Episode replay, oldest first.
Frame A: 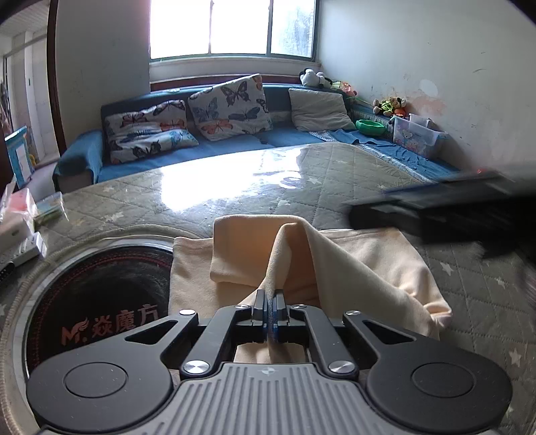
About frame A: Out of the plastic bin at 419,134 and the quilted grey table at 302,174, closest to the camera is the quilted grey table.
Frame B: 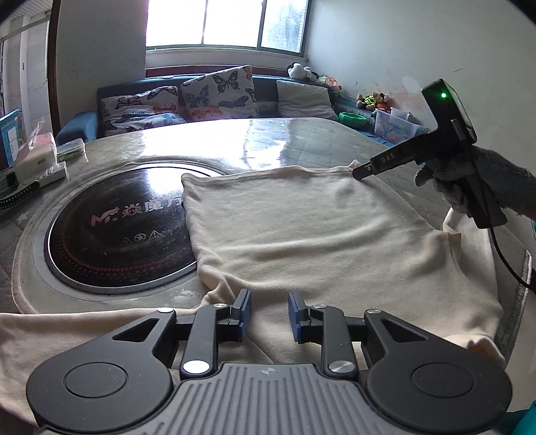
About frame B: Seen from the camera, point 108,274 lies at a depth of seventeen centimetres.
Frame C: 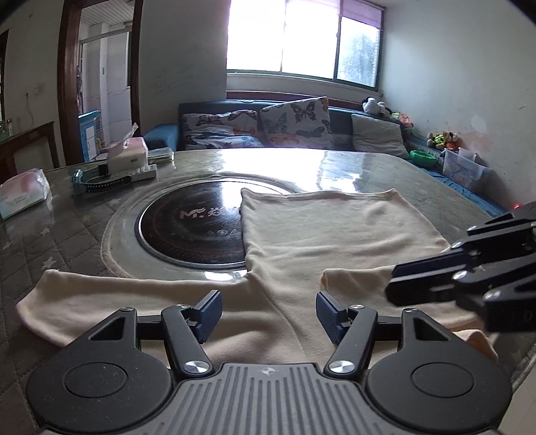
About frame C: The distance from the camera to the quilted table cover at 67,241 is twenty-five centimetres.
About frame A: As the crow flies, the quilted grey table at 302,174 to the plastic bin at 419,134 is one hundred seventy-four centimetres.
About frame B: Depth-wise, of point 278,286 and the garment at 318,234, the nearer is point 278,286.
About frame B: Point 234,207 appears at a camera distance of twenty-six centimetres.
